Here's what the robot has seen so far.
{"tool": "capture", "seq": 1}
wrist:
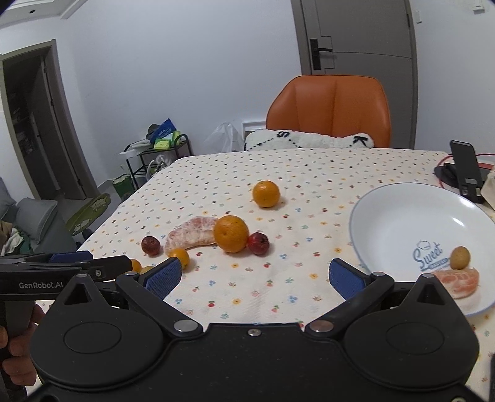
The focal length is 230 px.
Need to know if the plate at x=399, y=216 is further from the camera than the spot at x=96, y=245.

no

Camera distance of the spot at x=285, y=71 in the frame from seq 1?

approx. 1454 mm

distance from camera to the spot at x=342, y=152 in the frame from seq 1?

approx. 480 mm

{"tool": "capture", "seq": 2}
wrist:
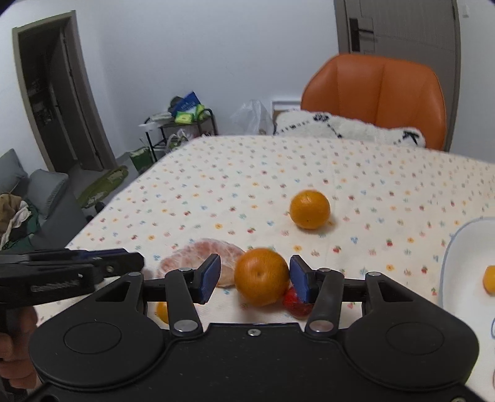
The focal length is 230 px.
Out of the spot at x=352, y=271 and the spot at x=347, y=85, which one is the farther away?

the spot at x=347, y=85

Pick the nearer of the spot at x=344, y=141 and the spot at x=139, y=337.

the spot at x=139, y=337

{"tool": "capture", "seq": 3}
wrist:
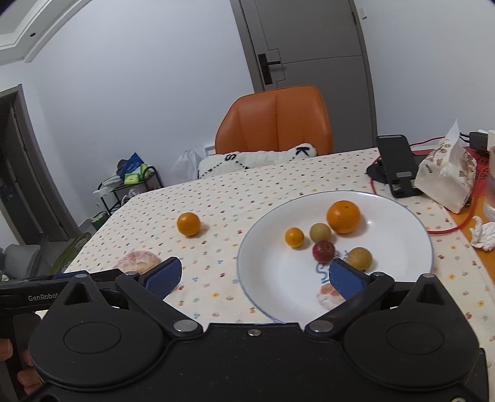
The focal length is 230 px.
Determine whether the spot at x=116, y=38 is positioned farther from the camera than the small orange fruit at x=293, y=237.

yes

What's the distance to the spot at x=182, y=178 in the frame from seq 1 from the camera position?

approx. 483 mm

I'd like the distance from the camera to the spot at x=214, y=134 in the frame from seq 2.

approx. 1870 mm

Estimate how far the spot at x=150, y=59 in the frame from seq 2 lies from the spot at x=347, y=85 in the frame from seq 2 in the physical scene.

approx. 1810 mm

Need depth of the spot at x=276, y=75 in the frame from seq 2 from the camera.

approx. 1438 mm

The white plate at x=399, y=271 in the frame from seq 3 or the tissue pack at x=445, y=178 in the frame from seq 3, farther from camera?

the tissue pack

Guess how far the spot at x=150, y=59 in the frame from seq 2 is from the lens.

approx. 1604 mm

